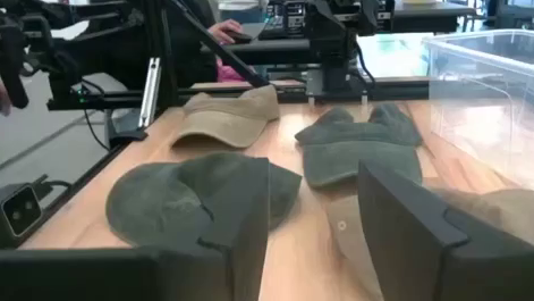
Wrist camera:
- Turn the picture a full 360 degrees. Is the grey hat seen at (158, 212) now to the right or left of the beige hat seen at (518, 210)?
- left
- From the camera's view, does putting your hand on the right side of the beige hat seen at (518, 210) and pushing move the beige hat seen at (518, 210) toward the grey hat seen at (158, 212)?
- yes
